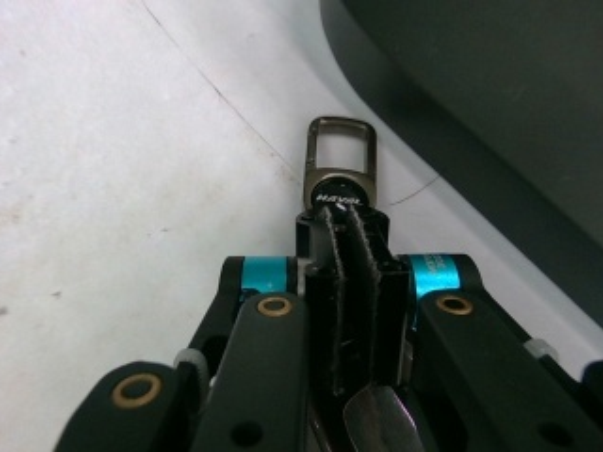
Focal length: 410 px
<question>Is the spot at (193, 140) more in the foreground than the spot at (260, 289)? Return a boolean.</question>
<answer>False</answer>
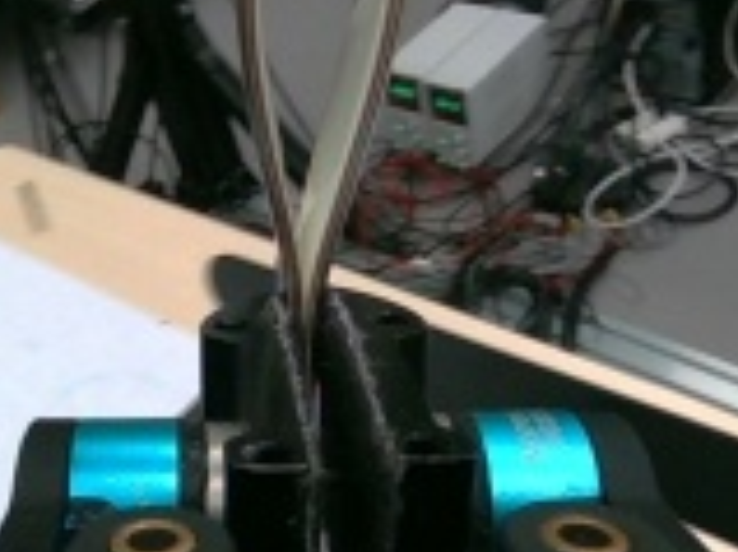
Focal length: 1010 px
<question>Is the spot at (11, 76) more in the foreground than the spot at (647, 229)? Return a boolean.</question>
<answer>False</answer>
